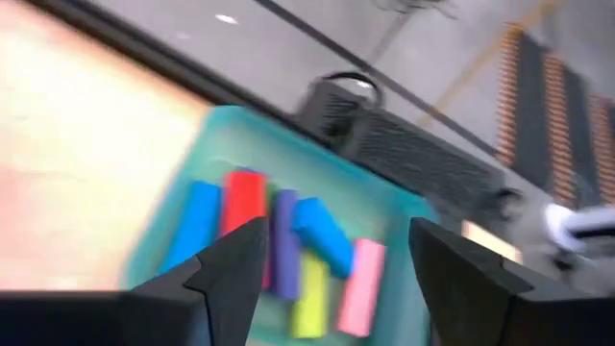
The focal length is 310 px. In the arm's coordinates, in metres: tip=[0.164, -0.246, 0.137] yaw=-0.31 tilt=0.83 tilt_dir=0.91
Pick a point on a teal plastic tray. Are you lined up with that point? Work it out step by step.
Teal plastic tray: at (404, 206)
Going straight down, the gripper lands at: (253, 271)
Offset right in the picture ≈ 0.111 m
Offset up in the picture ≈ 0.052 m
Picture right, in the arm's axes = (cos(yaw), sin(yaw)) = (cos(-0.31), sin(-0.31)) = (0.952, -0.305)
Picture up, in the arm's axes = (-sin(yaw), cos(yaw)) = (0.305, 0.952)
Move = offset right * picture right + offset up * picture up = 0.111 * (0.952, -0.305) + 0.052 * (0.305, 0.952) = (0.122, 0.016) m
New position = tip + move = (0.164, -0.246) + (0.122, 0.016) = (0.286, -0.230) m
Length of the move = sqrt(0.122^2 + 0.016^2) = 0.123 m
Lined up (within 0.02 m)? 0.123 >= 0.02, so no
